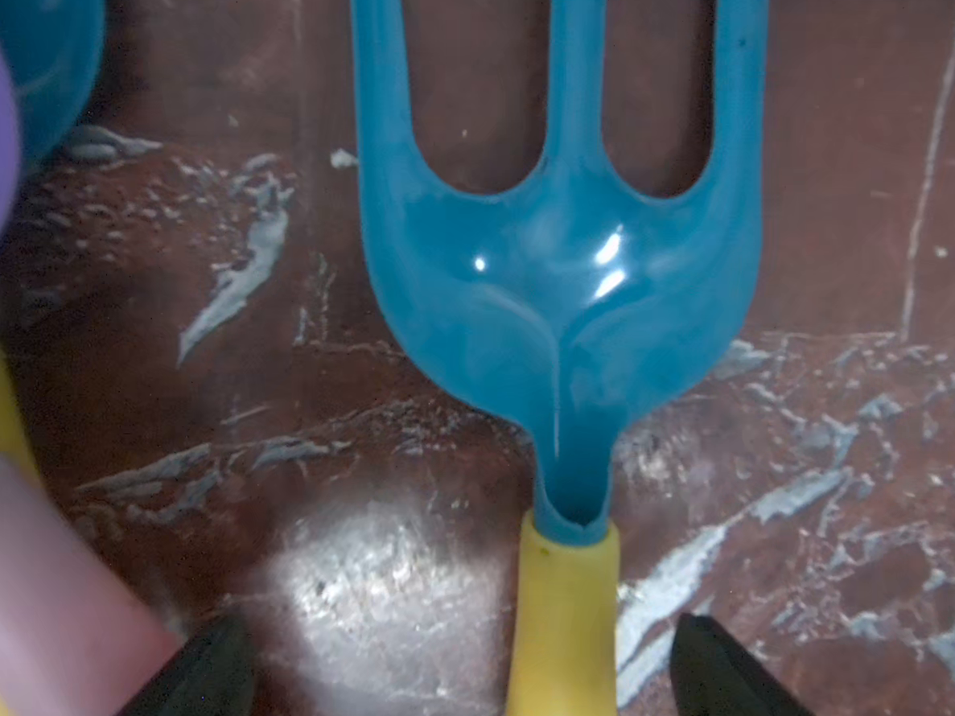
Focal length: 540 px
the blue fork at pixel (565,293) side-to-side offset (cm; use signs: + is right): 1.7
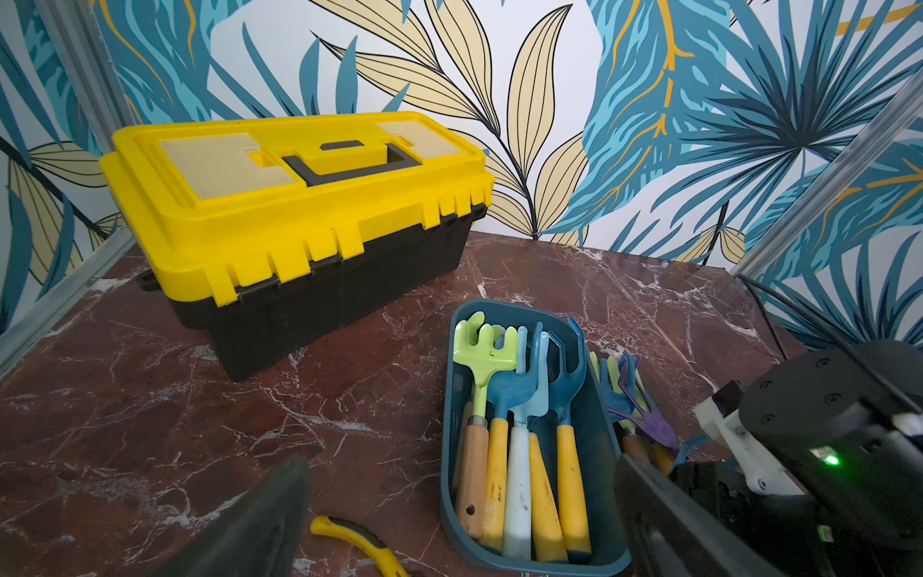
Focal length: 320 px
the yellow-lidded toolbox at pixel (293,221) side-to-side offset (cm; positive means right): -13.3
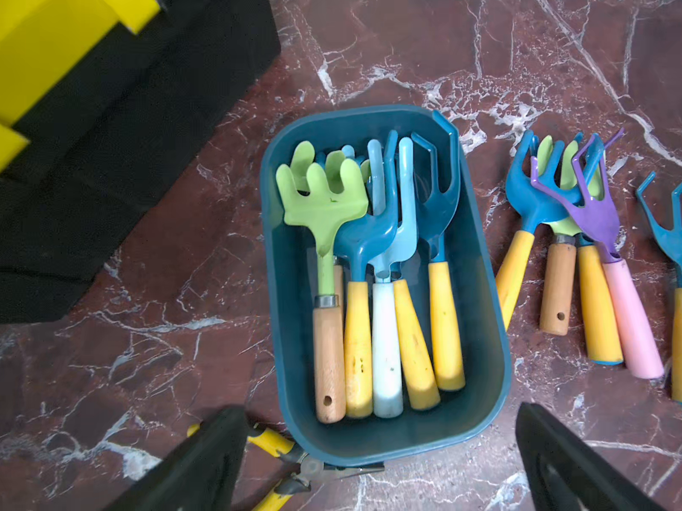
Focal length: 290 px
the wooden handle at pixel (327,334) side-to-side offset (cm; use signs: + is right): -4.0
